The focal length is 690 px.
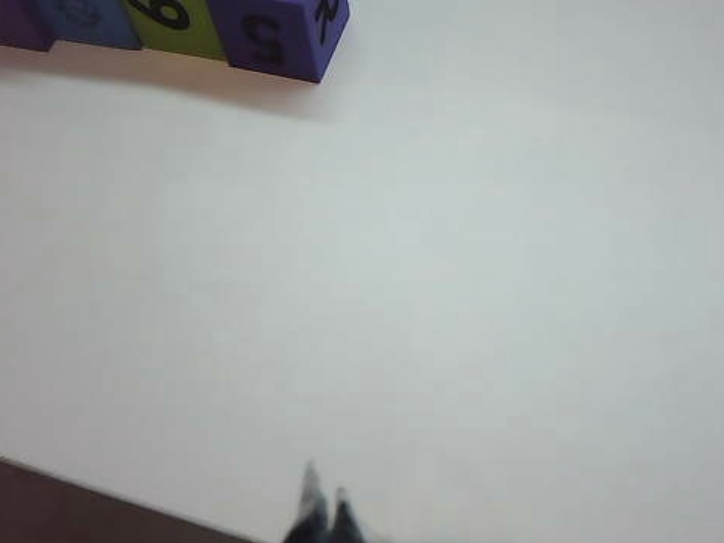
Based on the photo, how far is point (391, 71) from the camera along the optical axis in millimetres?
349

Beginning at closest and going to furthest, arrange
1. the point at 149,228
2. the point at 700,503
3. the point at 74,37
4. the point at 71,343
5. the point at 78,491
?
1. the point at 700,503
2. the point at 78,491
3. the point at 71,343
4. the point at 149,228
5. the point at 74,37

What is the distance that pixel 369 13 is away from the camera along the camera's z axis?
370 millimetres

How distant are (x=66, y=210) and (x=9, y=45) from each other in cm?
11.9

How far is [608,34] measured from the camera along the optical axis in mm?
348

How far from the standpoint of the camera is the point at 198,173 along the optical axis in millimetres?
330

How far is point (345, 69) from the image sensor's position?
0.353m

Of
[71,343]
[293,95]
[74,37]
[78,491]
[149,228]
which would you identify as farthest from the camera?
[74,37]

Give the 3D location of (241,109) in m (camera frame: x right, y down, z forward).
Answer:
(-0.060, -0.081, 0.346)

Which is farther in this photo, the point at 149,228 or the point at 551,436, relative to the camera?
the point at 149,228

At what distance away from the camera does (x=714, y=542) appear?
0.779 feet

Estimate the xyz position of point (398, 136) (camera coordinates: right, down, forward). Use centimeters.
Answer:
(1.8, -6.4, 33.0)

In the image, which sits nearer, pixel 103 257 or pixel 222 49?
pixel 103 257

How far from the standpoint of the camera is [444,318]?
28.4 cm

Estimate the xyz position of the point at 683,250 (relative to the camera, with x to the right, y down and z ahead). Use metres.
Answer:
(0.136, -0.009, 0.289)

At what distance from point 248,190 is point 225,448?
118mm

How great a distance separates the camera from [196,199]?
1.059 feet

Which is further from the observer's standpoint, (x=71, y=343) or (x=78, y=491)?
(x=71, y=343)

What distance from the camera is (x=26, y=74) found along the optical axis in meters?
0.370

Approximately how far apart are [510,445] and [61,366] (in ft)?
0.594

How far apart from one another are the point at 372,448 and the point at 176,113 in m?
0.194

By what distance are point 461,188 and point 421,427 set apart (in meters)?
0.110

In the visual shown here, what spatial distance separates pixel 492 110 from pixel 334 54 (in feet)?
0.291
